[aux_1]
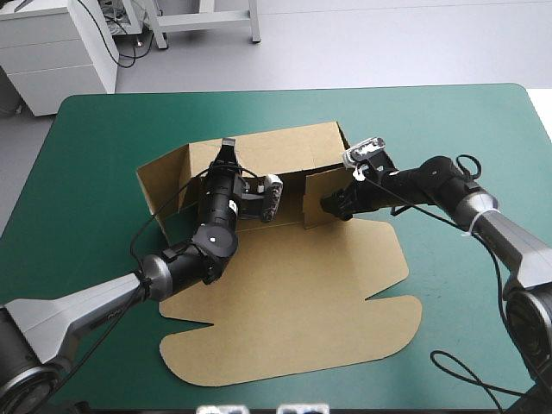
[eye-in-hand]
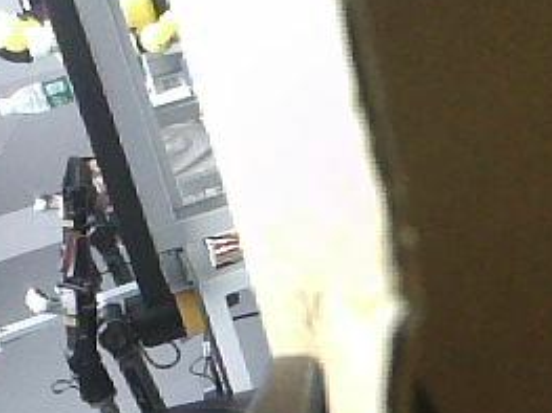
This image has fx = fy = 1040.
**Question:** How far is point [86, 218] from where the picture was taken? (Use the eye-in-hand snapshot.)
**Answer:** Roughly 8.4 feet

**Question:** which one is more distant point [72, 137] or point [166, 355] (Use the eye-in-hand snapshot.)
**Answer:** Point [72, 137]

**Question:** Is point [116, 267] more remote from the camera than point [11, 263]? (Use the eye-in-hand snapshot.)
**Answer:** No

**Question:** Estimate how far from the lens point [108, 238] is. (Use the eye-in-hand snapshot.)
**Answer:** Roughly 7.9 feet

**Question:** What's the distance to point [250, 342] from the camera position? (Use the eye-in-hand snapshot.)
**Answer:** Roughly 7.5 feet

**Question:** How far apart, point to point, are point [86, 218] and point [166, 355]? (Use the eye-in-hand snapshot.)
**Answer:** Roughly 1.4 feet

